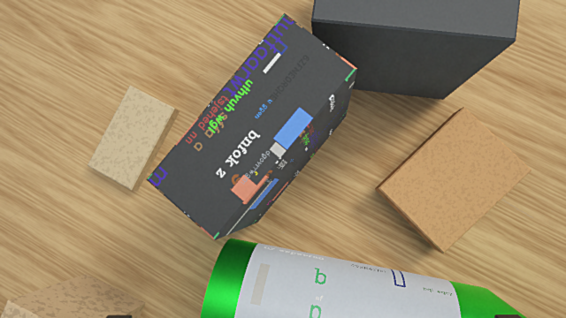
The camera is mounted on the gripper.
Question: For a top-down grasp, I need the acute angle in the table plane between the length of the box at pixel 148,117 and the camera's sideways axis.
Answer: Approximately 62 degrees

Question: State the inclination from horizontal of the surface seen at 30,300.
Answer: Approximately 90 degrees

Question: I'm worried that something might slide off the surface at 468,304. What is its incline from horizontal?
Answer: Approximately 56 degrees

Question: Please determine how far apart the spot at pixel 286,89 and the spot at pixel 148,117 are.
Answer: Approximately 126 mm

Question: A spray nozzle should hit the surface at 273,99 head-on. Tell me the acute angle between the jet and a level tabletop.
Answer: Approximately 90 degrees

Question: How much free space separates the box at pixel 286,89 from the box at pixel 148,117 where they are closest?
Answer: Approximately 41 mm

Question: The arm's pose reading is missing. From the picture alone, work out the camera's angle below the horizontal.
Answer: Approximately 82 degrees

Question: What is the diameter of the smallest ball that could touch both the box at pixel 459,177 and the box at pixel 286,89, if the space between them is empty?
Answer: Approximately 39 mm

